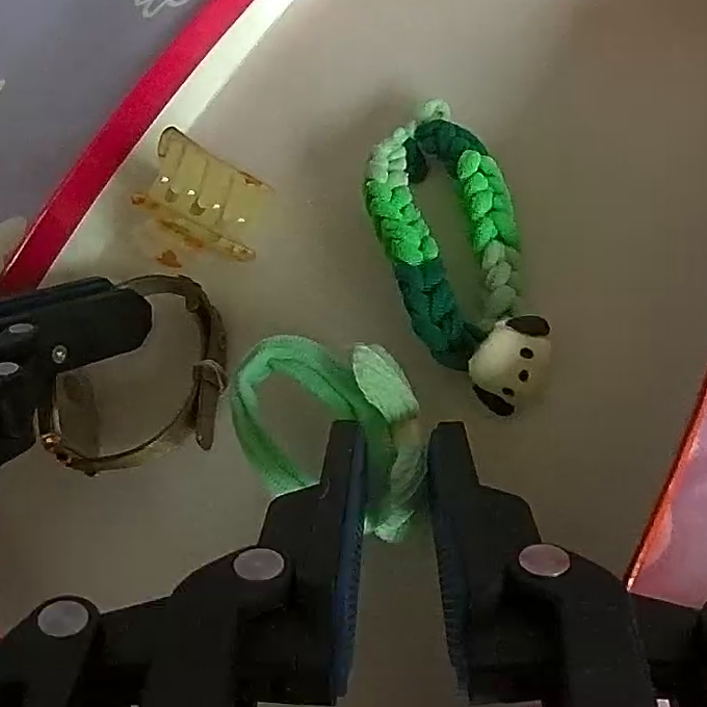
Quick one: tapping the panda bead seen at (507,366) to move it farther from the brown-strapped wristwatch. right or left side, as seen in the image?
A. left
B. right

A

If the goal is to get the brown-strapped wristwatch farther from the photo's vertical midline, should I tap its right or left side?
A. left
B. right

B

